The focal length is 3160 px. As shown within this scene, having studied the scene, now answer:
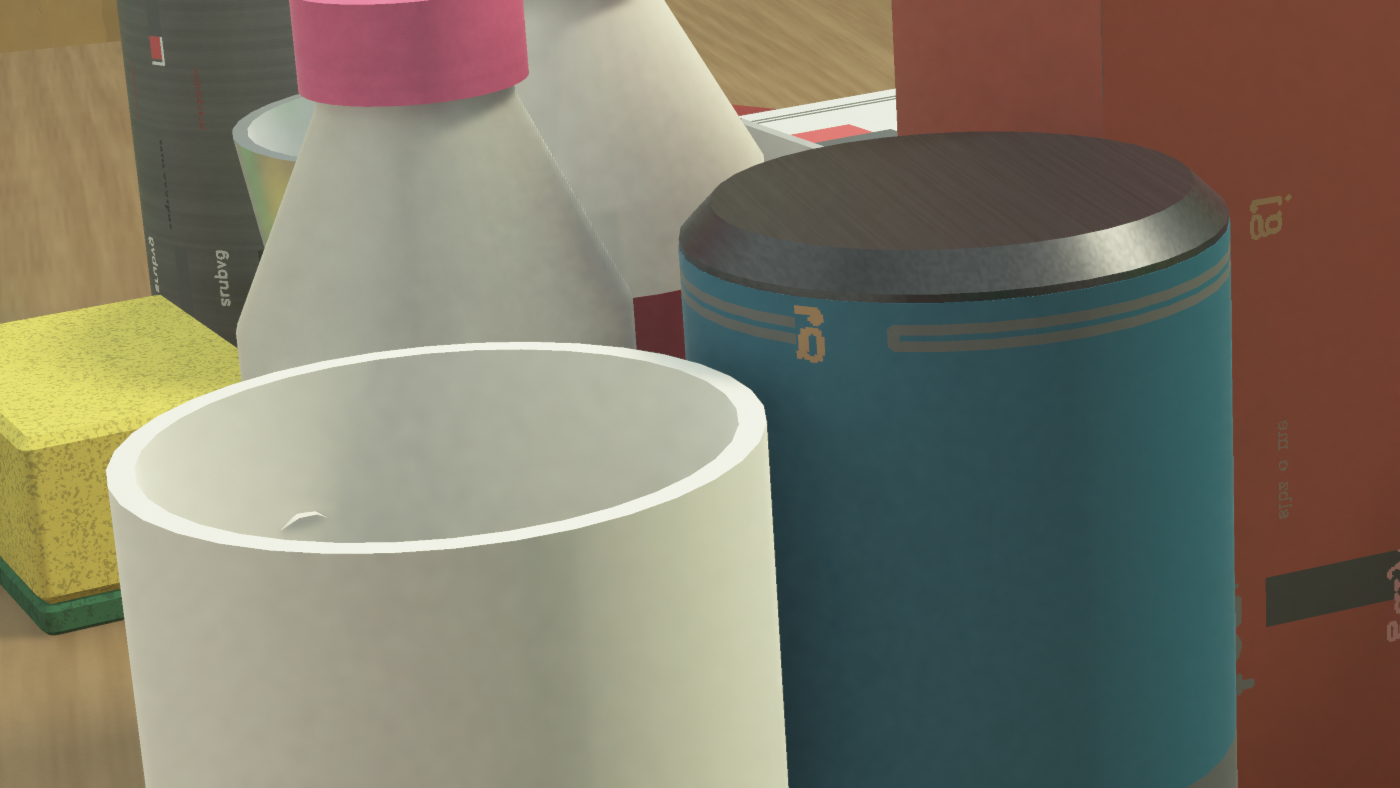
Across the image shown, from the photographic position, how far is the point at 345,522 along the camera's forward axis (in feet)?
1.236

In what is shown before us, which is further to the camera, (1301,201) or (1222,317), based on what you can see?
(1301,201)

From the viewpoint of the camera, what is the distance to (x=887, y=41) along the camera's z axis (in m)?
1.085

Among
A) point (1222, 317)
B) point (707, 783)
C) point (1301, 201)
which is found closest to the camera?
point (707, 783)

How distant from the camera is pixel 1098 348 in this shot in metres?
0.354

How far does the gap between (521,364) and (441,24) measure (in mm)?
48

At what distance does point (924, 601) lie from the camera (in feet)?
1.183

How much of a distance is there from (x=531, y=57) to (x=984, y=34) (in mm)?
78

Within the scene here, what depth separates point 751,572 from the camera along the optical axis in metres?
0.334

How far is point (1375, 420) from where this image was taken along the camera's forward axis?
0.435 m

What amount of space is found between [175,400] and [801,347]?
267 mm

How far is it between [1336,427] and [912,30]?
8.4 cm

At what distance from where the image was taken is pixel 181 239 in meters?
0.708

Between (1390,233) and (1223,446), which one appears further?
(1390,233)

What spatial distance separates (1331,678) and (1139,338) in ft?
0.349

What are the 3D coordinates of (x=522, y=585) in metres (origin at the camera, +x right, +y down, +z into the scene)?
(-0.018, 0.019, 0.312)

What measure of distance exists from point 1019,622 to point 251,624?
3.66 inches

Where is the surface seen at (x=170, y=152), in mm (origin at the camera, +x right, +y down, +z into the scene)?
(-118, -54, 702)

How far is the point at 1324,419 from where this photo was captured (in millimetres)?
432

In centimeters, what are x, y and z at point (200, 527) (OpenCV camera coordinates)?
(-5.1, 1.4, 32.0)

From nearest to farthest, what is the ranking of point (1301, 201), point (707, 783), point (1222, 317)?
point (707, 783), point (1222, 317), point (1301, 201)

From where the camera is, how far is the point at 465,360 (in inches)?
14.75
